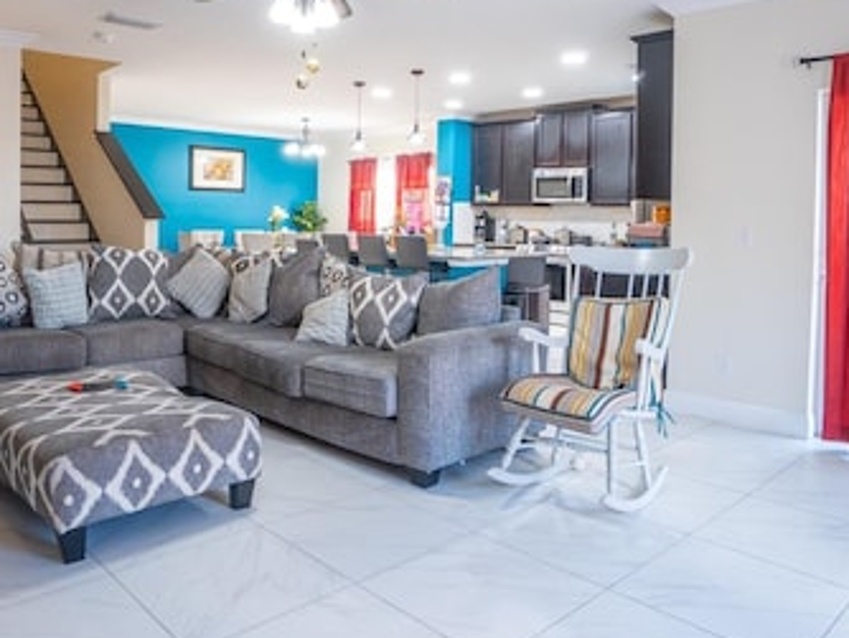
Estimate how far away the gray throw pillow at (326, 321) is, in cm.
397.7
